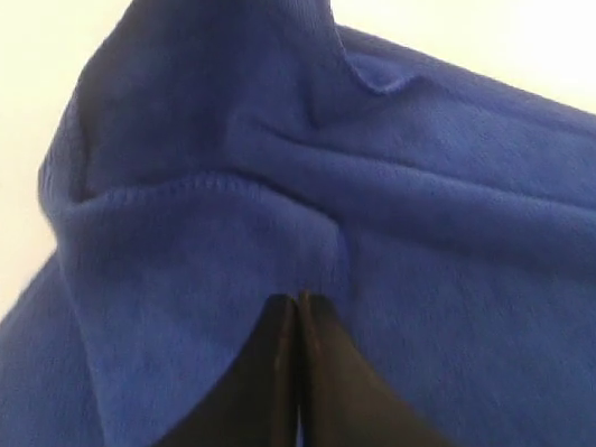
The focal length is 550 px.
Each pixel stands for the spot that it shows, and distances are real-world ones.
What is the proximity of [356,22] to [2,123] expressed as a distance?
0.637 ft

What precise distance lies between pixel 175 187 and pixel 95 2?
154 millimetres

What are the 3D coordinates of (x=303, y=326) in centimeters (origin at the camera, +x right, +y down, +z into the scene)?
(0.1, 1.8, 10.1)

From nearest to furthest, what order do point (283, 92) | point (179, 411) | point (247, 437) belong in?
point (247, 437)
point (179, 411)
point (283, 92)

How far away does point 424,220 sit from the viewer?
0.213m

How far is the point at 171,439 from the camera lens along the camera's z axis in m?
0.069

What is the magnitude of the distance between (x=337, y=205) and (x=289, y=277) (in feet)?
0.114

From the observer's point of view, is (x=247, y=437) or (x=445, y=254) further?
(x=445, y=254)

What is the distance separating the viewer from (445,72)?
244 mm

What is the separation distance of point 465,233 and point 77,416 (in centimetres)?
16.1

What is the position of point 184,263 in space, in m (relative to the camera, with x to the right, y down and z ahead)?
(-0.047, 0.016, 0.227)

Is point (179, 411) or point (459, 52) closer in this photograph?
point (179, 411)

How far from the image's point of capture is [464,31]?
26.3 cm

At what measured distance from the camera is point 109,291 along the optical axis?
225 mm

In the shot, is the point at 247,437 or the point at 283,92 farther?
the point at 283,92

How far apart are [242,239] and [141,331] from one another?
0.053m

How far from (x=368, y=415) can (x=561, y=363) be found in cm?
14.6

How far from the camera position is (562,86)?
0.240 m

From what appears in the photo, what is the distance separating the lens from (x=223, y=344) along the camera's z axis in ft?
0.696

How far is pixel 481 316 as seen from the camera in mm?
203

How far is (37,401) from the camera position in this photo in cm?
21.8

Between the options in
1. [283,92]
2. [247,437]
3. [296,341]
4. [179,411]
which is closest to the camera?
[247,437]

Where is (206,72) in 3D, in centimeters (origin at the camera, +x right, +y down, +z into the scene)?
(-3.9, -6.5, 23.3)
